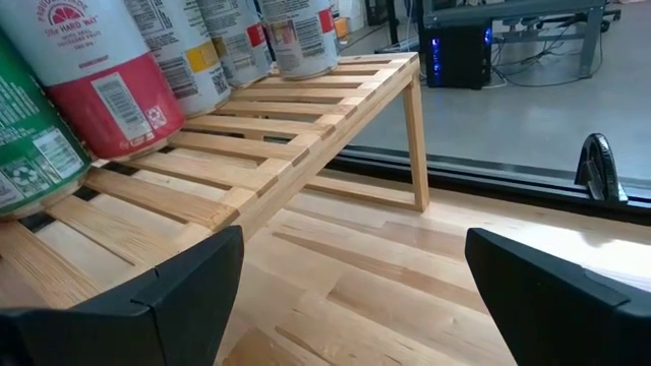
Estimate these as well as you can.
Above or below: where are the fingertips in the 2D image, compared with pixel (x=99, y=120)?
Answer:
below
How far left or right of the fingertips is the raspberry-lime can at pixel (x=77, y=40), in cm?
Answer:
left: 15.0 centimetres
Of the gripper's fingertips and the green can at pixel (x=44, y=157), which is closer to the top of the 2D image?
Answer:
the green can at pixel (x=44, y=157)
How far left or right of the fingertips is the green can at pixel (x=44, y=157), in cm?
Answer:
left: 17.1 centimetres
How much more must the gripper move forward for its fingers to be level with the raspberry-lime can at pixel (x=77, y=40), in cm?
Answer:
roughly 9.8 centimetres
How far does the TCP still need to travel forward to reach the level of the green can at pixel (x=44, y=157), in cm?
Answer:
roughly 7.9 centimetres
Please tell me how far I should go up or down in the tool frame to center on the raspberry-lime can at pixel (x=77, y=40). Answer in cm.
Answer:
up: 6.6 centimetres
